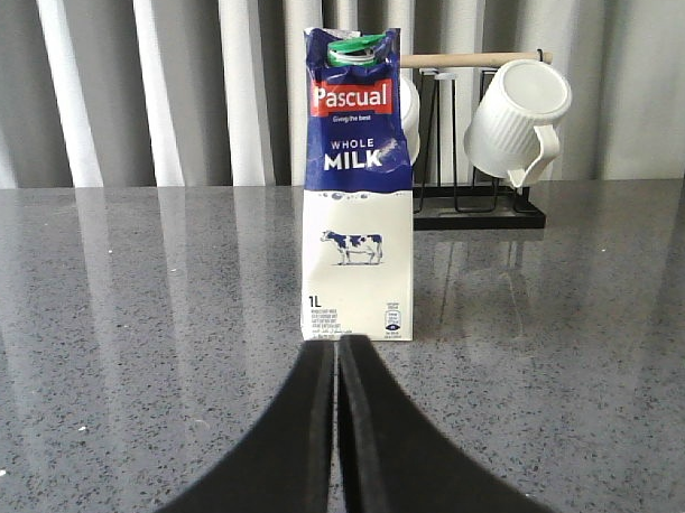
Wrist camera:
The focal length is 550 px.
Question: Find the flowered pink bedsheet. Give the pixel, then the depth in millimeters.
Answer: I'd need a view that shows the flowered pink bedsheet, and this one doesn't.

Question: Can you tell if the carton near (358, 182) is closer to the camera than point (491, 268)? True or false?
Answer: true

